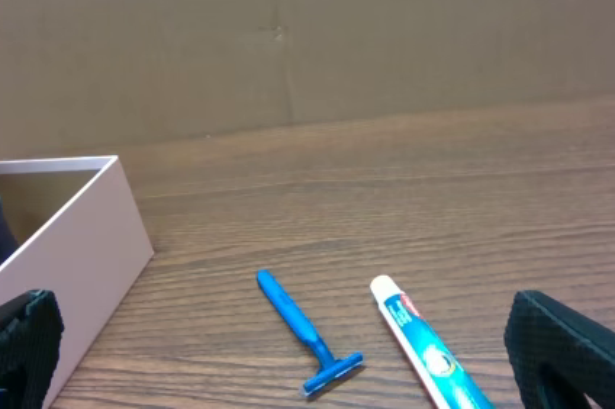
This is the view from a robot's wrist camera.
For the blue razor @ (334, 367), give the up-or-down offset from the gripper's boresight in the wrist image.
down 0.168 m
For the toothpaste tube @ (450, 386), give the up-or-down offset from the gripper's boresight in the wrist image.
down 0.150 m
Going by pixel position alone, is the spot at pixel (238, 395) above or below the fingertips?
below
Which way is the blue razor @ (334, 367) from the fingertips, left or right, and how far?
right 0.034 m
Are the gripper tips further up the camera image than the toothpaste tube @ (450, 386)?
yes
